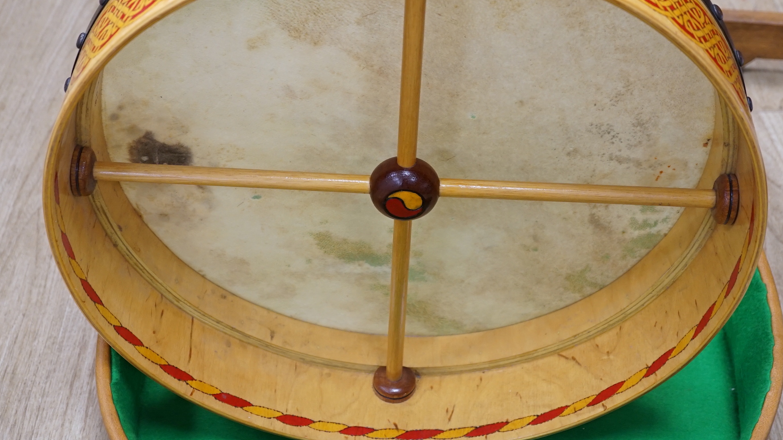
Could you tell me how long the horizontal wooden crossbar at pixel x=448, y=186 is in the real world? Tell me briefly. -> Maybe 15.5in.
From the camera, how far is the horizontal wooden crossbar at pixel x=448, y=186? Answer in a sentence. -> The camera is 36.3in from the horizontal wooden crossbar at pixel x=448, y=186.
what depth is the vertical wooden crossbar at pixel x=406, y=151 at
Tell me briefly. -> About 35.5in.
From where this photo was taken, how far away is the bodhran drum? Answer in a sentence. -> It's 35.6in away.
